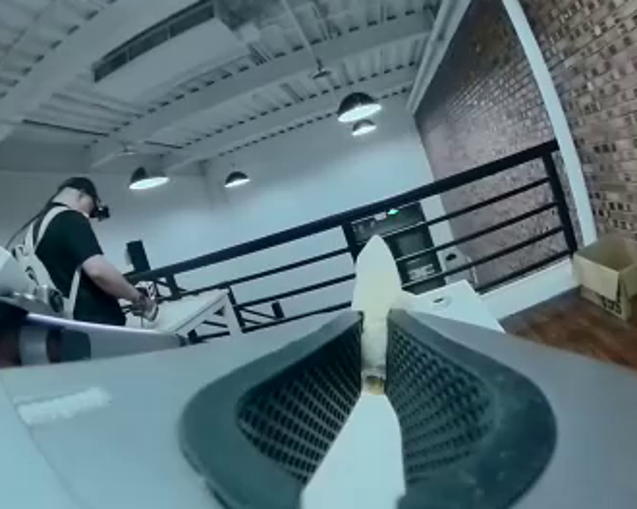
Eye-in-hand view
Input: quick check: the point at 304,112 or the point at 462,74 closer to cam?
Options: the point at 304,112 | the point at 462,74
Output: the point at 462,74
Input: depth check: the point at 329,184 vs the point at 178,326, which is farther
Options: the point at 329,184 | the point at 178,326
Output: the point at 329,184
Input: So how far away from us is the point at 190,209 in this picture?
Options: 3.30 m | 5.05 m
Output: 5.05 m
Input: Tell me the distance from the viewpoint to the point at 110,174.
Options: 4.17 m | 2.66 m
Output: 4.17 m
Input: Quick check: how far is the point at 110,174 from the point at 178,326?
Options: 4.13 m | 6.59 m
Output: 4.13 m
